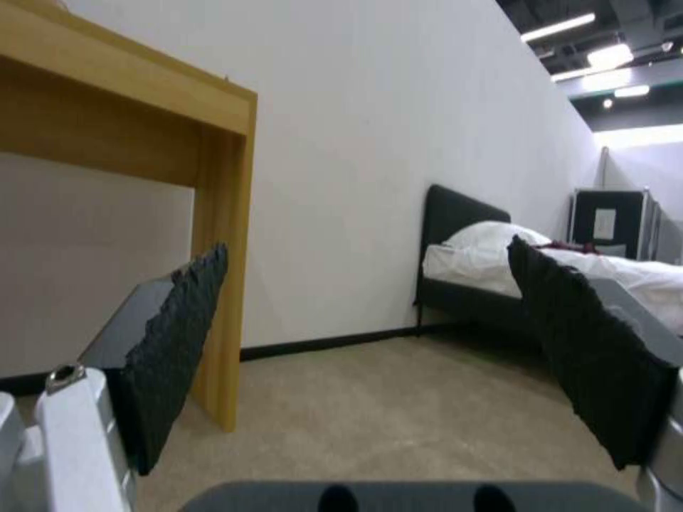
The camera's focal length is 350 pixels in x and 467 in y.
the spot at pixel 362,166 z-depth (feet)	7
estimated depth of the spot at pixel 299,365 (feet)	6
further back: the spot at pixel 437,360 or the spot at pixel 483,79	spot at pixel 483,79
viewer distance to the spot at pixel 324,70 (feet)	6
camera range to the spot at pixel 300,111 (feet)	6
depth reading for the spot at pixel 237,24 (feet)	5
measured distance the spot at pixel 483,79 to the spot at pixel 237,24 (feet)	7
